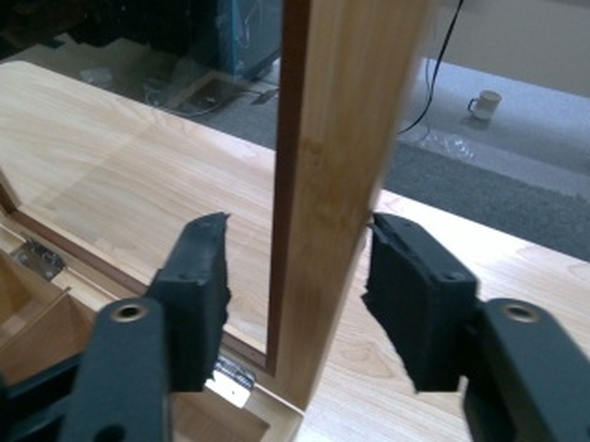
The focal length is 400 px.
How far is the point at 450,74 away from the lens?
207.8 centimetres

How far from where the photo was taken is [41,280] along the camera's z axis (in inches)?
9.32

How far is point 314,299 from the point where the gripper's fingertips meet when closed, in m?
0.023

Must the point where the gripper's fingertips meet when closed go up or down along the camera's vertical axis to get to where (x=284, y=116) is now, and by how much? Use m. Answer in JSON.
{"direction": "up", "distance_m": 0.028}

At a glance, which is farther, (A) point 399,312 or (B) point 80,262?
(B) point 80,262

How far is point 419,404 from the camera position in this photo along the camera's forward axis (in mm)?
272

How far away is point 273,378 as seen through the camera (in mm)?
188

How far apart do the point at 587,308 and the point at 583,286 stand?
23mm

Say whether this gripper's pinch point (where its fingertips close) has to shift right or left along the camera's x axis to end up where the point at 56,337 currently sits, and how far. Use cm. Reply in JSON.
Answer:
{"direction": "left", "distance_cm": 14.3}

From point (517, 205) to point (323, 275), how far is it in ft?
4.983

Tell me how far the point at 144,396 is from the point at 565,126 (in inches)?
85.87

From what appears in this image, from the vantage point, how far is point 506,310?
0.072 meters

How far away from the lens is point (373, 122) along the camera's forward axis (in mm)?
76

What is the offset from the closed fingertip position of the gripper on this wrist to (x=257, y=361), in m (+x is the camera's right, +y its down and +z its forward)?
(-0.019, 0.063, 0.083)

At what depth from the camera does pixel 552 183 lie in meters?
1.532

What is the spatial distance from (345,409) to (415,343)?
0.695 feet

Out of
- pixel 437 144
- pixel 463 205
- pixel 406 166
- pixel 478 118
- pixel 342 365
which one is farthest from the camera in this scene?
pixel 478 118

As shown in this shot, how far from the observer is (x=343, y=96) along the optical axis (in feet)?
0.243

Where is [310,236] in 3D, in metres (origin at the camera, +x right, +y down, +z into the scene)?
(0.004, 0.004, 0.100)

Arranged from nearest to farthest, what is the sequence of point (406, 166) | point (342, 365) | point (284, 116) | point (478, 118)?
point (284, 116), point (342, 365), point (406, 166), point (478, 118)

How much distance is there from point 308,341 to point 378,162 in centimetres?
9.3

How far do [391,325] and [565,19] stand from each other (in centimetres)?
148.0

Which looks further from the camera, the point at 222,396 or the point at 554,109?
the point at 554,109

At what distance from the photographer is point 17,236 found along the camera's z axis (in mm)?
246

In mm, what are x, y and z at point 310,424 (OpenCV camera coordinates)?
(10, 130, 256)

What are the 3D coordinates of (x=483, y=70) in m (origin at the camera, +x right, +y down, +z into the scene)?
(0.622, -0.498, 1.366)
